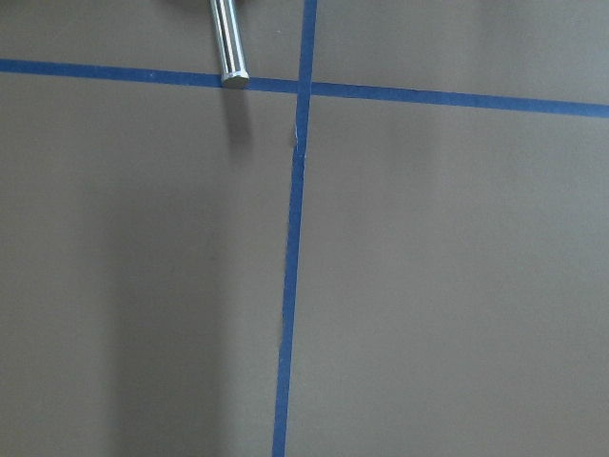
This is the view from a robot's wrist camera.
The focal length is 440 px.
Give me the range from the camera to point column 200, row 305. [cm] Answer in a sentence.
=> Measured from the camera, point column 200, row 305 is 34.7 centimetres away.
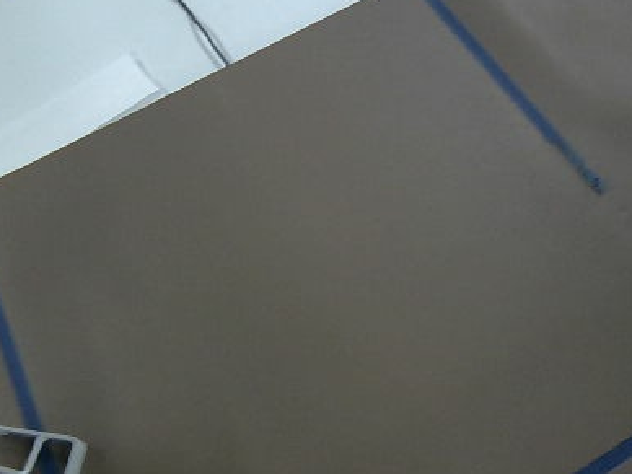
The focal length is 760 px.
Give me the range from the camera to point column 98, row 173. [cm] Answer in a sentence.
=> Measured from the camera, point column 98, row 173 is 56.0 centimetres away.
